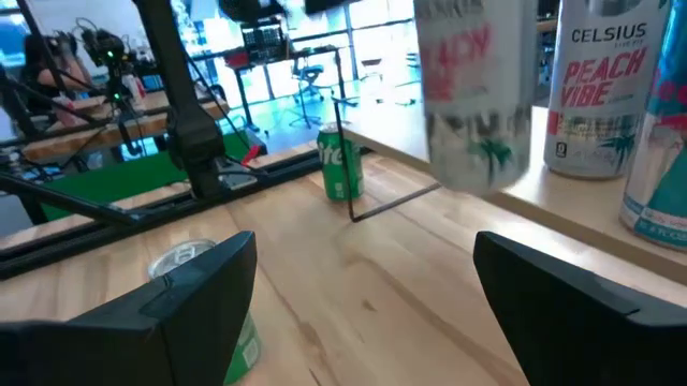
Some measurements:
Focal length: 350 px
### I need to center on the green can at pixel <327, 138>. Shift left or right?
Left.

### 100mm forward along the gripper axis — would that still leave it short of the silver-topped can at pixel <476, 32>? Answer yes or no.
No.

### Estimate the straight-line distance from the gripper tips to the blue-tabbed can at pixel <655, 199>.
Approximately 163mm.

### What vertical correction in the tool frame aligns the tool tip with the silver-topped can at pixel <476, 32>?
Up: 68mm.

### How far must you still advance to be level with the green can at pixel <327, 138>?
Approximately 416mm.

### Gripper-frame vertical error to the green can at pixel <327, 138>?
Down: 53mm.

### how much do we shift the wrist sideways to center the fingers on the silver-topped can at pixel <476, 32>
Right: 51mm.

